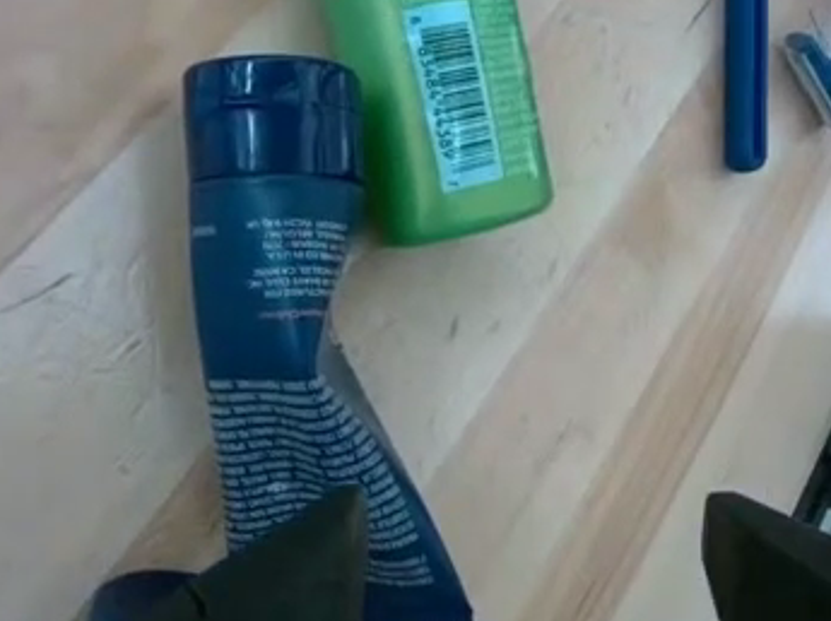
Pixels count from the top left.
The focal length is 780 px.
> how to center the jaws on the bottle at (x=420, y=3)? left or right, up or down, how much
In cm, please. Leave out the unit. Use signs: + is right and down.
(-1.8, -7.1)
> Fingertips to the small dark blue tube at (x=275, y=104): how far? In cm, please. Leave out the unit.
7.2
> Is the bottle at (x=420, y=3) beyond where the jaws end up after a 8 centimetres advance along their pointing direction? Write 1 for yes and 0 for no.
0
